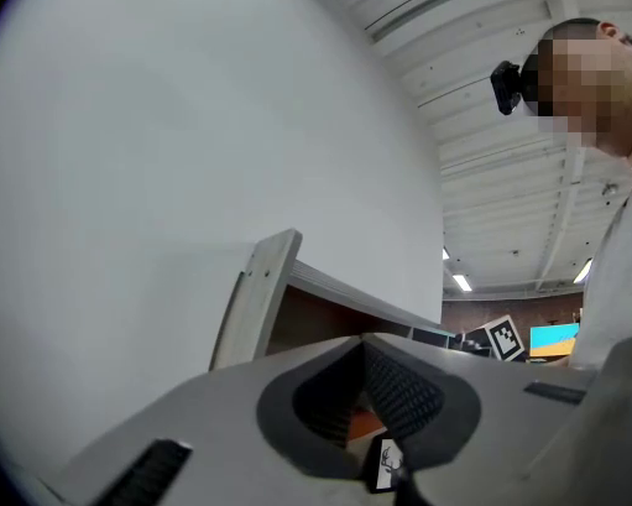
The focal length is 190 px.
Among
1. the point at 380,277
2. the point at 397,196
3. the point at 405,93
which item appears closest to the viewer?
the point at 380,277

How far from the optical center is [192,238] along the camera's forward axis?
0.253 metres

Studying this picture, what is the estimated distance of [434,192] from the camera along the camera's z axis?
3.203 ft

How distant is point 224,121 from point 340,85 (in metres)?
0.457

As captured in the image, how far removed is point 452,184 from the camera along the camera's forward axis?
1.454m

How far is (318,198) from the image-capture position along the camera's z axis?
405 mm

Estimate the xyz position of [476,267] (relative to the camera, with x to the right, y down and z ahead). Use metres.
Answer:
(2.957, 0.305, 2.688)

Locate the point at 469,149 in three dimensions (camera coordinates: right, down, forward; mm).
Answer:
(1202, -851, 1063)

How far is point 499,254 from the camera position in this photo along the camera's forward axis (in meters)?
2.079

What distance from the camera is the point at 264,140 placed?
13.06 inches

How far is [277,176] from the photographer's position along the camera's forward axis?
13.67 inches

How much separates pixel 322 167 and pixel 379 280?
0.343 metres

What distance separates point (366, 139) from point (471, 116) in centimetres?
110.7

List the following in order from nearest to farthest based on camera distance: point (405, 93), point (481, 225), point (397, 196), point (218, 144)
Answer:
point (218, 144) → point (397, 196) → point (405, 93) → point (481, 225)

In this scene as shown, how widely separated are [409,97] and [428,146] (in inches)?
14.79

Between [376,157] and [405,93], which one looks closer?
[376,157]

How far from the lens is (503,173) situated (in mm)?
1070

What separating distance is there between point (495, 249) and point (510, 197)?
1.215 metres

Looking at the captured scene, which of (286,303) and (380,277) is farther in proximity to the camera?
(380,277)

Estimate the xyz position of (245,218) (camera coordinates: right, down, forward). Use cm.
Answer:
(-11.8, -5.7, 30.6)

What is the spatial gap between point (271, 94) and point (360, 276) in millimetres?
483

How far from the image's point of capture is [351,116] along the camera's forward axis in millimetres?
511

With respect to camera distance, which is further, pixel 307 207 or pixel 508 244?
pixel 508 244
